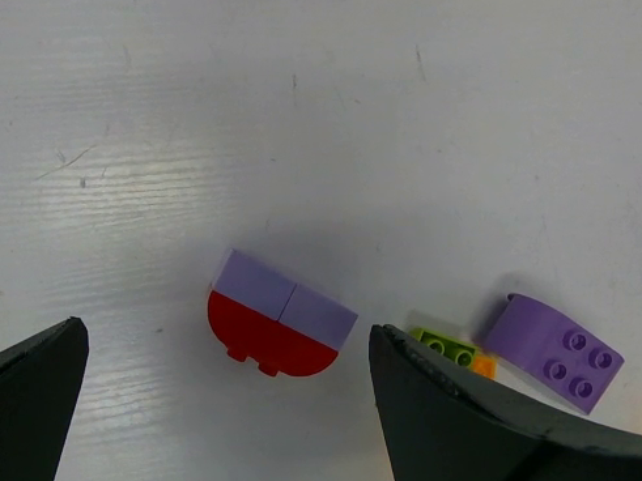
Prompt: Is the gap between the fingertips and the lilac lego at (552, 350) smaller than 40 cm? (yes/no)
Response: yes

